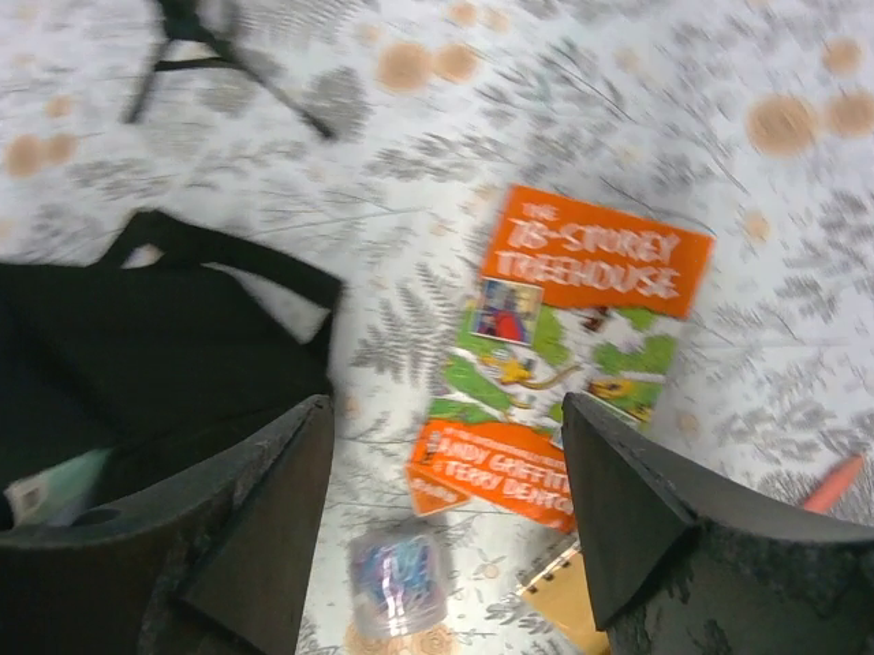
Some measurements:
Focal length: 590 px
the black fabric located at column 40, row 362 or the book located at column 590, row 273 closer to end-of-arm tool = The black fabric.
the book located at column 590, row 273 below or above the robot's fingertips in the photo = Above.
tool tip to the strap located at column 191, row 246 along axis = 10.3 inches.
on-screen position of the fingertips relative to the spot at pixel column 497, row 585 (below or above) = Above.
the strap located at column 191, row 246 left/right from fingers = 7.8 inches left.
